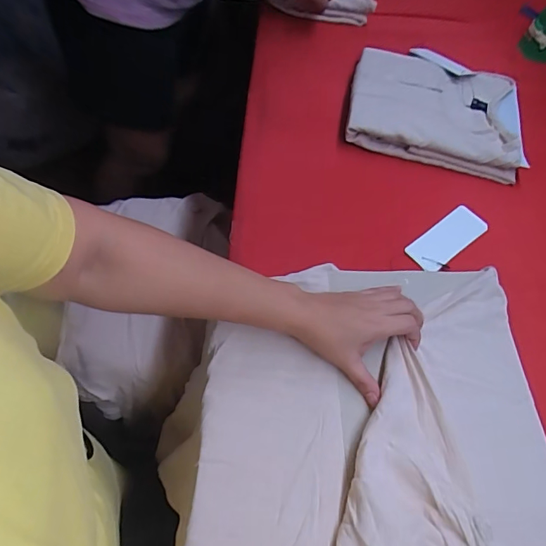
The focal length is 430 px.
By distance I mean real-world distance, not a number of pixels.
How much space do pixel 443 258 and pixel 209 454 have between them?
35.6cm

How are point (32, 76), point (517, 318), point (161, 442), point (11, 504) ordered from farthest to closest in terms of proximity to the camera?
point (32, 76)
point (161, 442)
point (517, 318)
point (11, 504)

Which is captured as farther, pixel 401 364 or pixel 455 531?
pixel 401 364

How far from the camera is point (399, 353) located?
45.0 cm

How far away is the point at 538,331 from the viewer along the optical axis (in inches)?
20.37

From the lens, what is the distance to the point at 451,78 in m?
0.681

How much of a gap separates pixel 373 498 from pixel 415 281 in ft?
0.813

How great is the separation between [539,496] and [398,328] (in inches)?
7.70

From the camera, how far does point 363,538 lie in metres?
0.356

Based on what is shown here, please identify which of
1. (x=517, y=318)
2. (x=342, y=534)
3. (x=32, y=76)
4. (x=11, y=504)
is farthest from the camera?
(x=32, y=76)

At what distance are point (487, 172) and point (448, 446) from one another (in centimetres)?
38.3

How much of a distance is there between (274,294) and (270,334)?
0.057 metres

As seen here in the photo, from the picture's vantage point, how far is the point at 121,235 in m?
0.335

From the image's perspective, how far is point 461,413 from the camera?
16.99 inches

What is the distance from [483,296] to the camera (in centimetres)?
50.6

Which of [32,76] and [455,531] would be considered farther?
[32,76]

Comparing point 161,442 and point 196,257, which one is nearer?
point 196,257

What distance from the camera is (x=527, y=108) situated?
68.6 centimetres

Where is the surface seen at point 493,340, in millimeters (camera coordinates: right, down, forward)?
(245, 75, 479)

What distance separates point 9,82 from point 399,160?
1.213 m

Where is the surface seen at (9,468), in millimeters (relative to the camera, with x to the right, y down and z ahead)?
(-118, 87, 192)

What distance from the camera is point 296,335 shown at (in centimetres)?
43.3

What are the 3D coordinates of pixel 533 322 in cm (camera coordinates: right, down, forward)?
(31.4, 6.0, 52.1)
